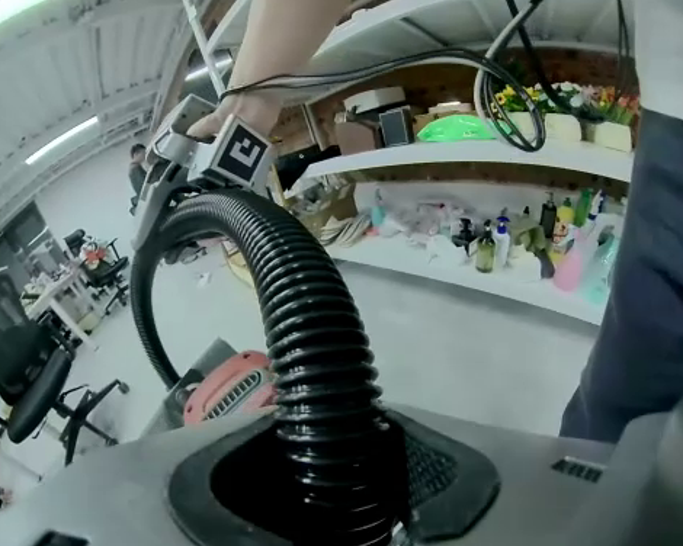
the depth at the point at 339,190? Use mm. Somewhere near 1238 millimetres.
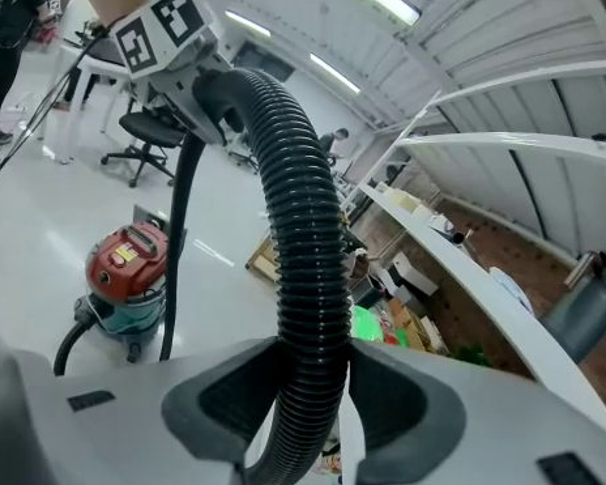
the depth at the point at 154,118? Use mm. Somewhere near 1363 millimetres.
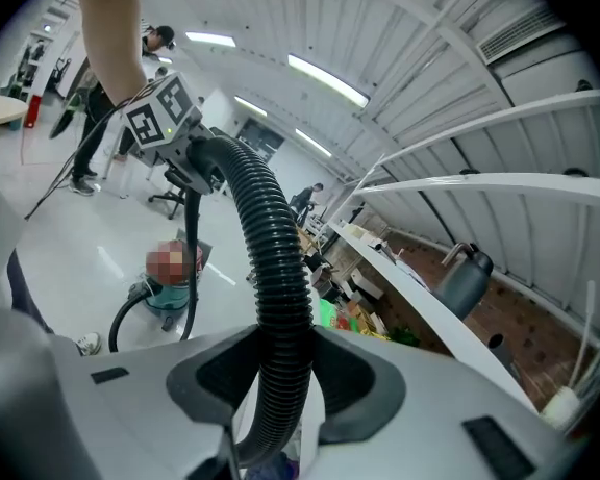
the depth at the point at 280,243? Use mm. Somewhere near 94 millimetres.
